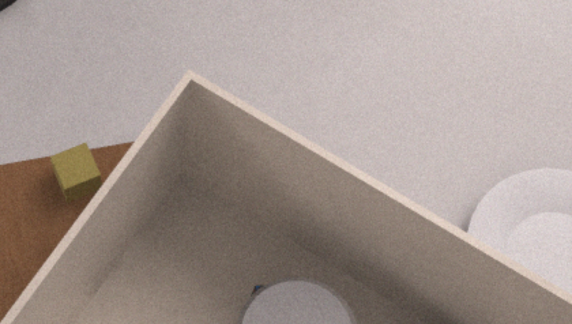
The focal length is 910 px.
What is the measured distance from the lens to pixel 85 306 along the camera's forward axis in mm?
700

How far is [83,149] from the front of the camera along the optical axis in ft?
2.375

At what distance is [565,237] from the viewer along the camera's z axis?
2.576 ft

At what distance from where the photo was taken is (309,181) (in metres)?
0.640

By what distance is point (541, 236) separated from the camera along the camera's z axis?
0.783 metres

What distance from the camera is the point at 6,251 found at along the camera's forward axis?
2.343 feet

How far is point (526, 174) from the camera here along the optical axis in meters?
0.791

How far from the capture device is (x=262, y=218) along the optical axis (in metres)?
0.746

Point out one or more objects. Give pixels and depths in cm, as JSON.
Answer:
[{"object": "cube", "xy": [76, 172], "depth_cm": 71.6}]
